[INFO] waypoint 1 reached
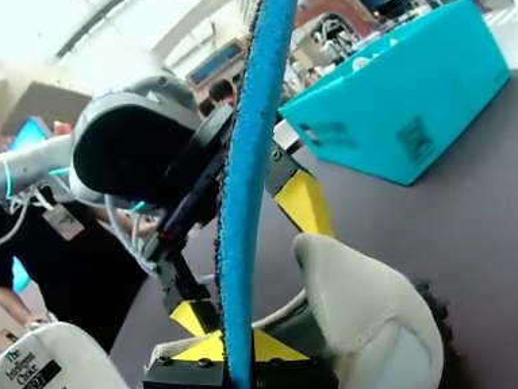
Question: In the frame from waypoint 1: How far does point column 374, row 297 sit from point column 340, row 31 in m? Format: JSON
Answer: {"result_m": 6.194}

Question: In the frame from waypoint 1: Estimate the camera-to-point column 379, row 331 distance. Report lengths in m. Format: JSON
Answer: {"result_m": 0.077}

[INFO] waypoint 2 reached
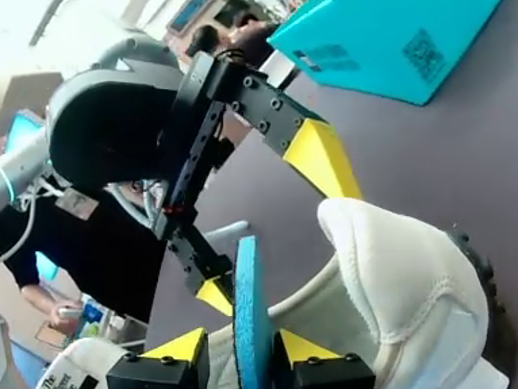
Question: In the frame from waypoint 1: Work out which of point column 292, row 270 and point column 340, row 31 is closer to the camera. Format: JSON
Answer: {"result": "point column 292, row 270"}

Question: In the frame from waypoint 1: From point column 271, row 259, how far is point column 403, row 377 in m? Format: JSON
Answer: {"result_m": 0.321}

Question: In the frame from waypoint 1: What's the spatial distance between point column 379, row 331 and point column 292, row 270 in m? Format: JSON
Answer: {"result_m": 0.259}

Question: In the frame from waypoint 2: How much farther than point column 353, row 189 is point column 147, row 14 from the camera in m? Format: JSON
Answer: {"result_m": 5.514}

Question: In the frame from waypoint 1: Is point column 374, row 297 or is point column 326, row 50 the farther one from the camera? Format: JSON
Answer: {"result": "point column 326, row 50"}

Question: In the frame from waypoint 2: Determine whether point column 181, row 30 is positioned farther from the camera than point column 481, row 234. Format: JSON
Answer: {"result": true}

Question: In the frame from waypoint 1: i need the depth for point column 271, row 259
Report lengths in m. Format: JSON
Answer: {"result_m": 0.395}

